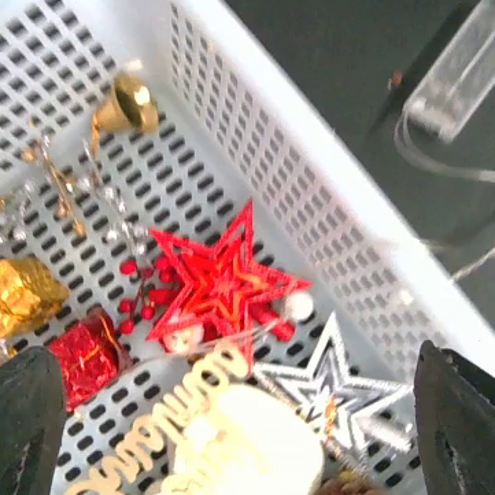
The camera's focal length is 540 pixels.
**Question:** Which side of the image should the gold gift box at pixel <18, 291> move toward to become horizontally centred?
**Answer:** Right

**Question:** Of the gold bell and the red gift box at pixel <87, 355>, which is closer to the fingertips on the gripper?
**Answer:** The red gift box

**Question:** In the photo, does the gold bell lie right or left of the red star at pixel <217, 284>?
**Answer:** Left

